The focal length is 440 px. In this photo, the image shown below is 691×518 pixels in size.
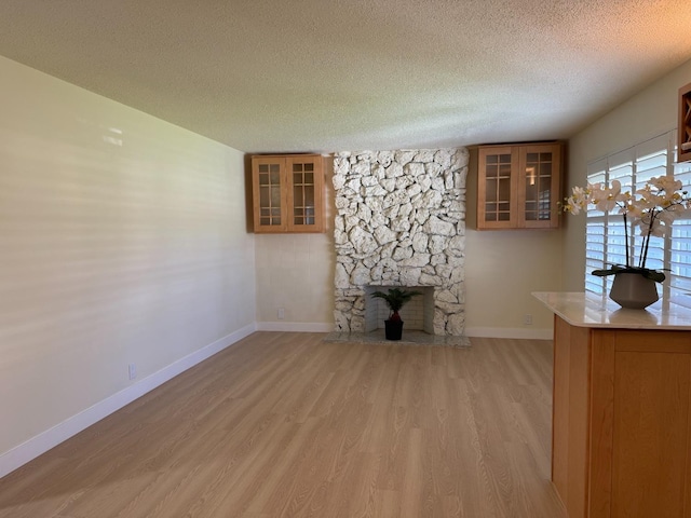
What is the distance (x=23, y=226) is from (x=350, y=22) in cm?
227

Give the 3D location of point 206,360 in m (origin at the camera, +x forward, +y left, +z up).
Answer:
(4.77, 1.49, -1.10)

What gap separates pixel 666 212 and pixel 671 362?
2.26 feet

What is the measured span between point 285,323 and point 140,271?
2.66 metres

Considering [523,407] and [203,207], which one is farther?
[203,207]

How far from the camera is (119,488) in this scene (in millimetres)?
2420

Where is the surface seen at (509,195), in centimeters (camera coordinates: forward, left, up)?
(530, -195, 75)

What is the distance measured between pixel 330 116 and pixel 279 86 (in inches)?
34.0

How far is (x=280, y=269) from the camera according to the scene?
613cm

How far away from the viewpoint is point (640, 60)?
2682 millimetres

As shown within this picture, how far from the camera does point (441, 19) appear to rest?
2133 millimetres

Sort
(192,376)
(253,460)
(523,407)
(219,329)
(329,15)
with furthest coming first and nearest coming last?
(219,329), (192,376), (523,407), (253,460), (329,15)

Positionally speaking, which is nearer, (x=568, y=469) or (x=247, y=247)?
(x=568, y=469)

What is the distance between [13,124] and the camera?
2.66m

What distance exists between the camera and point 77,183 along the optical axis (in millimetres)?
3119

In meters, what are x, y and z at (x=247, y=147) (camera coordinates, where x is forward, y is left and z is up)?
(5.46, 1.20, 1.37)

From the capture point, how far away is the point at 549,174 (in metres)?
5.19

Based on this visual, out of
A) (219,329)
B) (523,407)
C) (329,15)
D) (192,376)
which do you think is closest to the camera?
(329,15)

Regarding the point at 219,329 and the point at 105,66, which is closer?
the point at 105,66

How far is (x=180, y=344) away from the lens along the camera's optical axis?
173 inches

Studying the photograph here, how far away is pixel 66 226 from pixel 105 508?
181 centimetres

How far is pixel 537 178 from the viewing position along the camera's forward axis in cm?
521

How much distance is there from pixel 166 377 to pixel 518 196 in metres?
4.26
